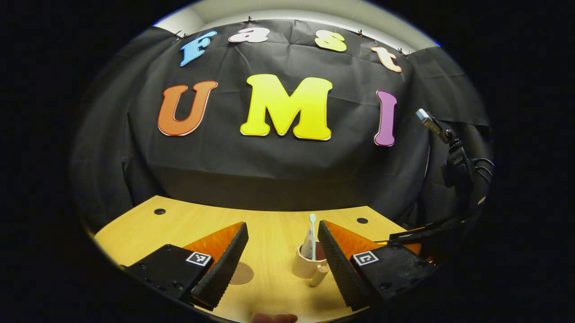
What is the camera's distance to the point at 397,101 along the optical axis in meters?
0.50

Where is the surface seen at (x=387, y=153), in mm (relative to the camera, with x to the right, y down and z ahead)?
(482, -70, 560)

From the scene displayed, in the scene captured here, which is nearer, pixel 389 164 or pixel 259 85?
pixel 259 85

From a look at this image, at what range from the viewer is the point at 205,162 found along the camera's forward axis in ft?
1.60

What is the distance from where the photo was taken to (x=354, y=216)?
0.55 meters

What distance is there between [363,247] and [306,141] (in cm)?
48.8

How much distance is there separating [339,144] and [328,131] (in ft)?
0.24

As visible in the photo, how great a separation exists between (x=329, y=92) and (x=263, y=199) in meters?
0.57

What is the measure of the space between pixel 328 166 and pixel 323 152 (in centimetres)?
6.3

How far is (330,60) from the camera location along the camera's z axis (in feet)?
1.61

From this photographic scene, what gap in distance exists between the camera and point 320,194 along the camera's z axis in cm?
57.5

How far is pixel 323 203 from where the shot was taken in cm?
59.0

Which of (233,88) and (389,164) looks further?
(389,164)

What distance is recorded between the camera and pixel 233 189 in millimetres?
520

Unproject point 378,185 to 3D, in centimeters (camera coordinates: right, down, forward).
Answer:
(46.0, 11.3, 60.5)

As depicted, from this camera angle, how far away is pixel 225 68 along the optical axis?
0.47m
